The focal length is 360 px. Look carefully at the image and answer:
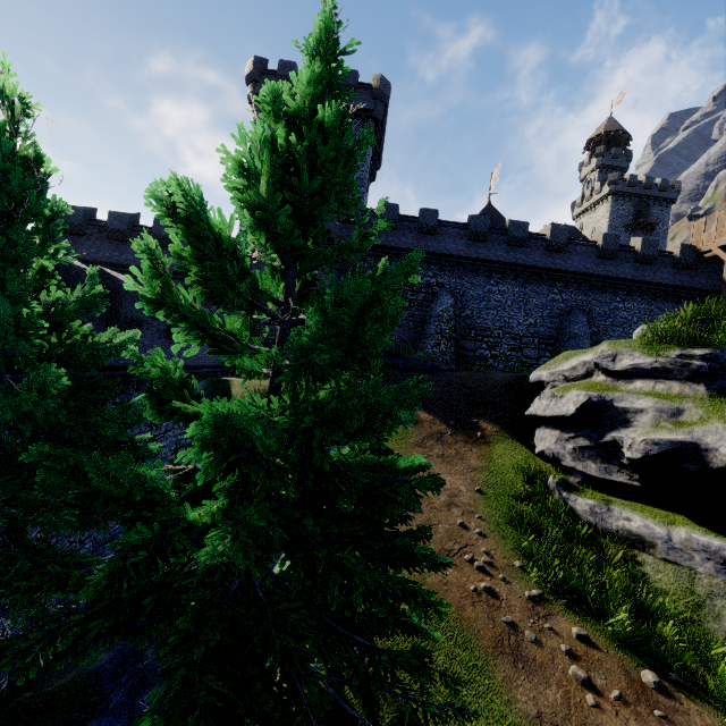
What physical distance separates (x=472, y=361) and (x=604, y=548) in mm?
18527

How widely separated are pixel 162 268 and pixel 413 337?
2511 cm

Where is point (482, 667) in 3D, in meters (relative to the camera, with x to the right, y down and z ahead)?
(2.28, 5.80, 6.92)

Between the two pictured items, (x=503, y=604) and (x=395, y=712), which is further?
(x=503, y=604)

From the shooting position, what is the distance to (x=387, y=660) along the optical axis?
14.5 feet

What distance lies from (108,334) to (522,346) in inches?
1069

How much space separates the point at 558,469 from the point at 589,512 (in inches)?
59.5

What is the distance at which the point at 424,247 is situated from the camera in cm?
2769

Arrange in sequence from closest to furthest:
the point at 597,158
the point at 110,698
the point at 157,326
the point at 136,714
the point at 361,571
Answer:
the point at 361,571 < the point at 136,714 < the point at 110,698 < the point at 157,326 < the point at 597,158

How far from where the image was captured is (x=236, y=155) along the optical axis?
167 inches

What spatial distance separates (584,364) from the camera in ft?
41.0

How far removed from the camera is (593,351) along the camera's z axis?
41.4 ft

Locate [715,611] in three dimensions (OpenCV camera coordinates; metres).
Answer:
(8.20, 5.80, 8.45)

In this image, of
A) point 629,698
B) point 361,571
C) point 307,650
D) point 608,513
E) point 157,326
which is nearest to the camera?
point 307,650

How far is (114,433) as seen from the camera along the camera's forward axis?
23.1 feet

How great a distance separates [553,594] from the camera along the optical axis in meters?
8.90

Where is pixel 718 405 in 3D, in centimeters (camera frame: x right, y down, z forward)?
(922, 110, 941)

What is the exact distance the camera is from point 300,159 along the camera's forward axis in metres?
4.03

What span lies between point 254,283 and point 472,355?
2559 centimetres

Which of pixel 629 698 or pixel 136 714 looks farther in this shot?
pixel 136 714

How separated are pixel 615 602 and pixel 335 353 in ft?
30.8

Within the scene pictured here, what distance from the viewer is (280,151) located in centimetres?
466

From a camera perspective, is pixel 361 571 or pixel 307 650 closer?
pixel 307 650
